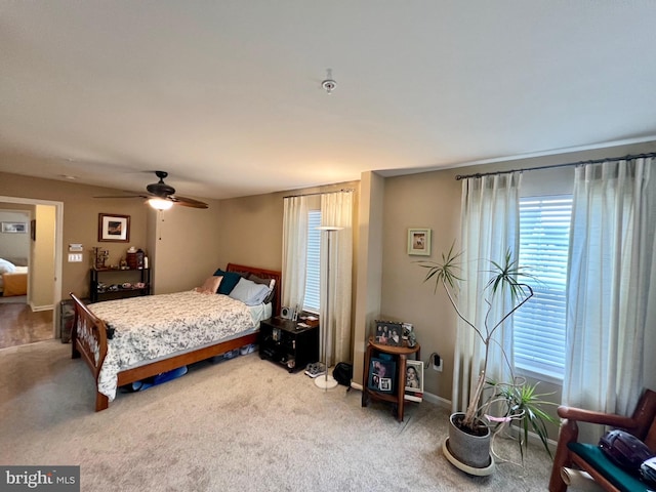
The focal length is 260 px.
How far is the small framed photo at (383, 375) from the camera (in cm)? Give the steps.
Edge pixels: (382, 357), (382, 392)
Actual size ≈ 34.6 cm
Apparent size = 392 - 357 = 35 px
Distance = focal length · actual size / apparent size = 260 · 34.6 / 35 = 257.0 cm
